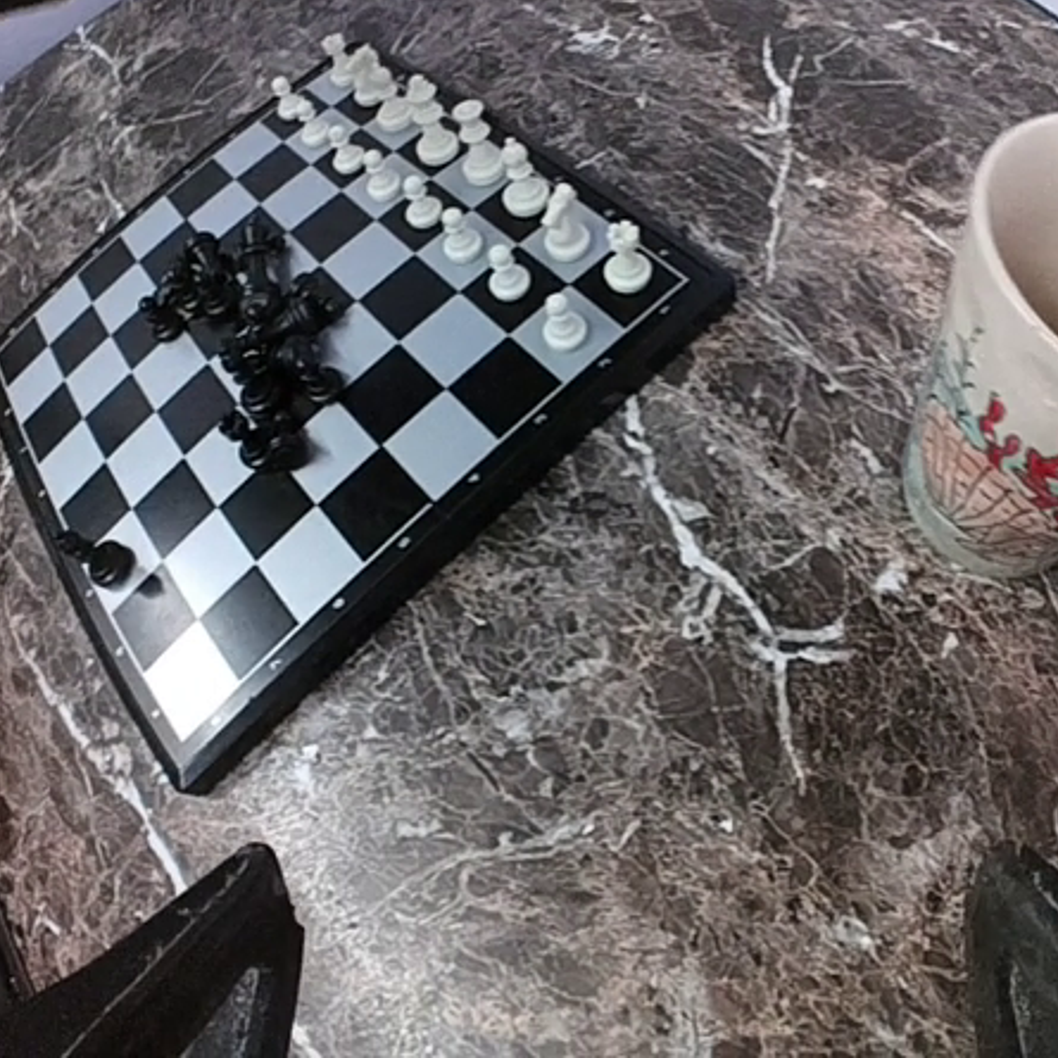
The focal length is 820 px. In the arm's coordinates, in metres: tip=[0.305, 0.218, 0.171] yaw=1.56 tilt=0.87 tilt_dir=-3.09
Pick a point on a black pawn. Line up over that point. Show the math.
Black pawn: at (110, 559)
Spot straight below the gripper: (672, 861)
Error right in the picture ≈ -0.216 m
Error up in the picture ≈ 0.096 m
Picture right, in the arm's axes = (cos(yaw), sin(yaw)) = (cos(1.56), sin(1.56)) = (0.011, 1.000)
Picture up, in the arm's axes = (-sin(yaw), cos(yaw)) = (-1.000, 0.011)
Move = error right × picture right + error up × picture up = -0.216 × (0.011, 1.000) + 0.096 × (-1.000, 0.011) = (-0.098, -0.215) m
Goal = tip + move = (0.305, 0.218) + (-0.098, -0.215) = (0.207, 0.003) m
Distance to move = √((-0.098)² + (-0.215)²) = 0.236 m
Lined up already (within 0.02 m)? 0.236 ≥ 0.02, so no
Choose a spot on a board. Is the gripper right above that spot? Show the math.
Board: at (262, 576)
Spot straight below the gripper: (672, 861)
Error right in the picture ≈ -0.146 m
Error up in the picture ≈ 0.092 m
Picture right, in the arm's axes = (cos(yaw), sin(yaw)) = (cos(1.56), sin(1.56)) = (0.011, 1.000)
Picture up, in the arm's axes = (-sin(yaw), cos(yaw)) = (-1.000, 0.011)
Move = error right × picture right + error up × picture up = -0.146 × (0.011, 1.000) + 0.092 × (-1.000, 0.011) = (-0.094, -0.145) m
Goal = tip + move = (0.305, 0.218) + (-0.094, -0.145) = (0.211, 0.073) m
Distance to move = √((-0.094)² + (-0.145)²) = 0.173 m
Lined up (within 0.02 m)? 0.173 ≥ 0.02, so no
